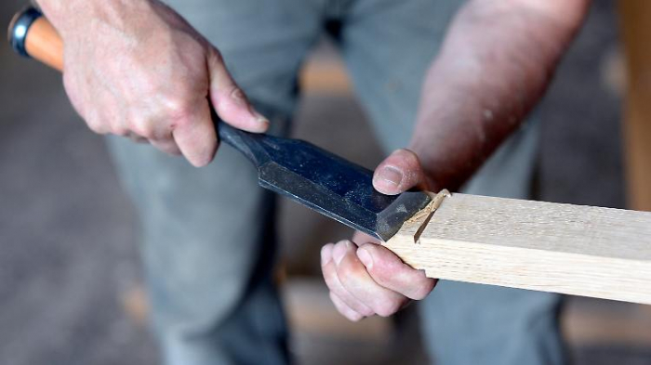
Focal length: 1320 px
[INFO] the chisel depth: 34.2 inches
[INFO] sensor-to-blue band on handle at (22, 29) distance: 38.0 inches
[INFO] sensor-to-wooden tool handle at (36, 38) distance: 37.8 inches
